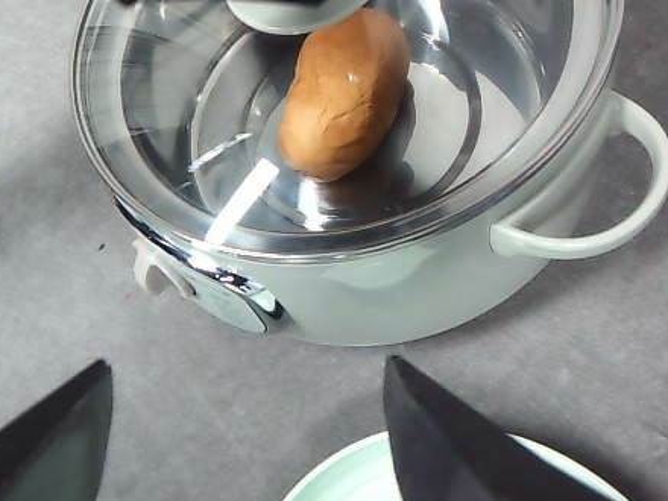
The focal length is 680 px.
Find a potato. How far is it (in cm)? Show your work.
Pixel: (345, 93)
Endpoints: (320, 180), (370, 9)
Span in pixels = sqrt((370 - 320)^2 + (180 - 9)^2) = 178 px
Real span ≈ 8.8 cm
Distance from the camera = focal length * real span / span in pixels = 680 * 8.8 / 178 = 33.6 cm
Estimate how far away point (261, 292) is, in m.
0.29
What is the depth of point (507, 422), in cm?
33.8
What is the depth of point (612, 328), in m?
0.34
